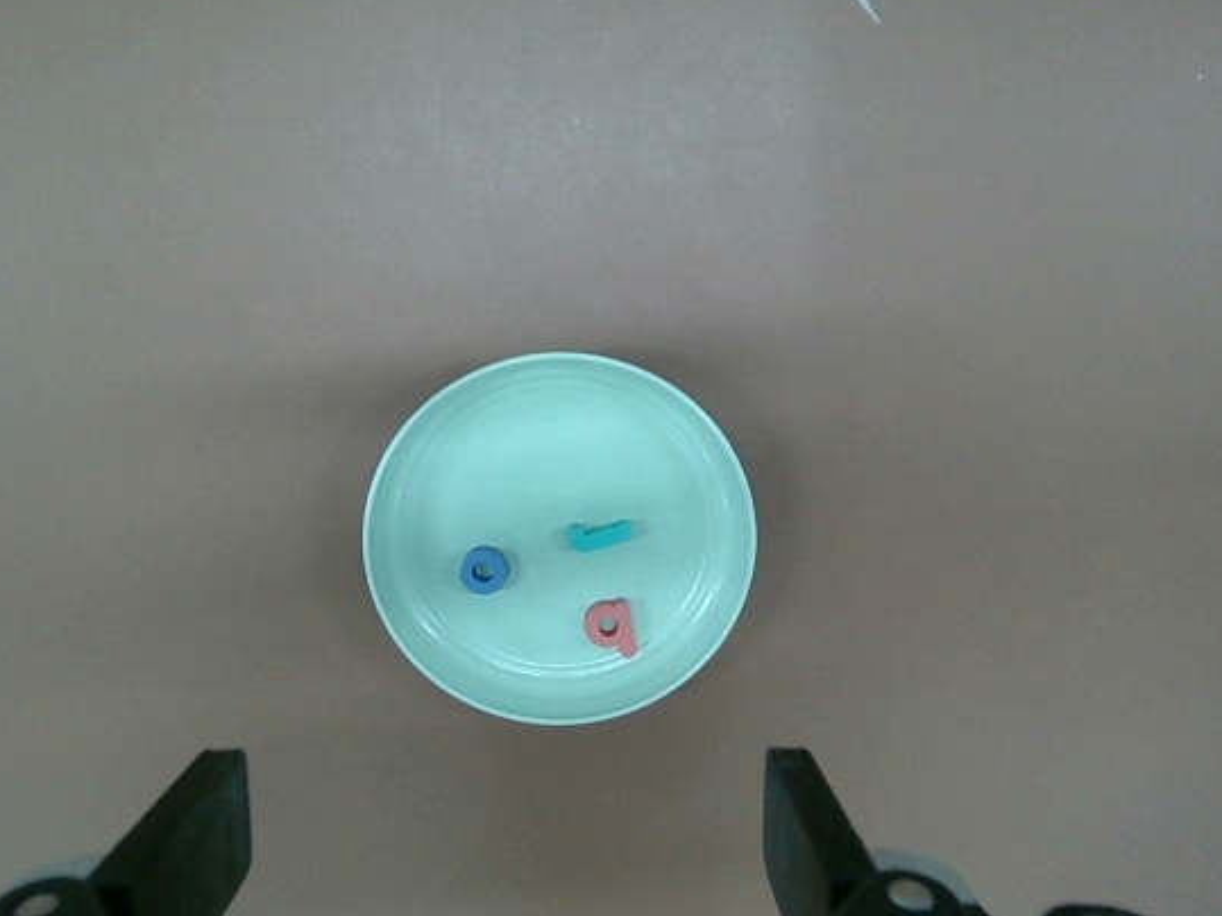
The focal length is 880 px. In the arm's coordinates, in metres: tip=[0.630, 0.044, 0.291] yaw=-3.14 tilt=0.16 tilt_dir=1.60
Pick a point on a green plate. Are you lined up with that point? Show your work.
Green plate: pixel (536, 447)
Where the gripper would land: (541, 418)
Error right in the picture ≈ -0.003 m
Error up in the picture ≈ -0.016 m
Picture right, in the arm's axes = (cos(yaw), sin(yaw)) = (cos(-3.14), sin(-3.14)) = (-1.000, -0.002)
Picture up, in the arm's axes = (-sin(yaw), cos(yaw)) = (0.002, -1.000)
Move = error right * picture right + error up * picture up = -0.003 * (-1.000, -0.002) + (-0.016) * (0.002, -1.000) = (0.003, 0.016) m
New position = tip + move = (0.630, 0.044) + (0.003, 0.016) = (0.633, 0.060) m
Length of the move = sqrt(0.003^2 + 0.016^2) = 0.016 m
Lined up (within 0.02 m)? 0.016 < 0.02, so yes
